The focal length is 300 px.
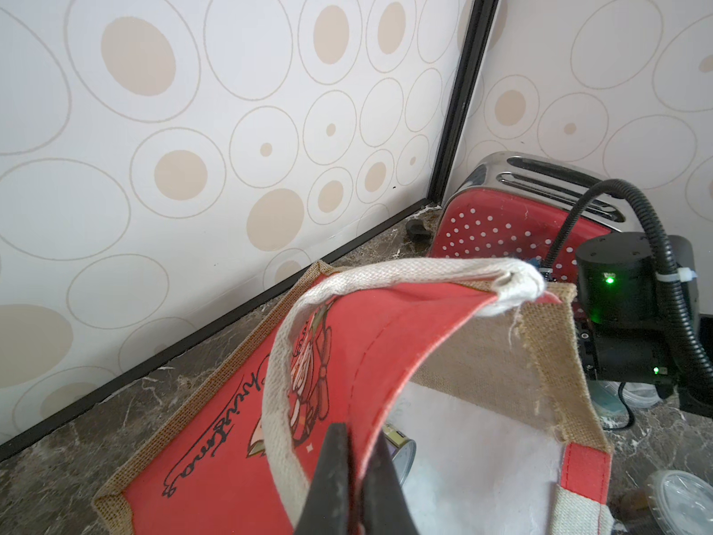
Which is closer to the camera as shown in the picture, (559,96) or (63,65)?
(63,65)

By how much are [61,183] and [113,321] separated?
175 millimetres

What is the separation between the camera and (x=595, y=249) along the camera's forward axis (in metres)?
0.266

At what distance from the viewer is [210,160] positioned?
366 mm

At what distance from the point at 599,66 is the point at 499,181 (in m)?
0.261

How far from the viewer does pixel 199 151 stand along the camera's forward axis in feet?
1.153

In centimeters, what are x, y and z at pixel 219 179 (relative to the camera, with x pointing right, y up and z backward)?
(-17.6, 10.7, -38.6)

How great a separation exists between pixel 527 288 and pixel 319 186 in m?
0.433

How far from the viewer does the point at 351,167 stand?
1.768ft

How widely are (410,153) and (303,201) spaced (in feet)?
0.881

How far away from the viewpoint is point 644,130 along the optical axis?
0.458 meters

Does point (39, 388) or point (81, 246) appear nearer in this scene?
point (81, 246)

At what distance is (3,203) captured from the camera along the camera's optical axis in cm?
26.1

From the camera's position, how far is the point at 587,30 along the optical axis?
45.6 centimetres

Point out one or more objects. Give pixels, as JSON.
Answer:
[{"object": "white rope handle", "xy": [279, 371]}]

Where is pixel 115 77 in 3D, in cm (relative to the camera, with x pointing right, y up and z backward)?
(-21.8, 16.1, -26.8)

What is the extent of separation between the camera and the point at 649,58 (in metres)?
0.423

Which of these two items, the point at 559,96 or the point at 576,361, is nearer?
the point at 576,361
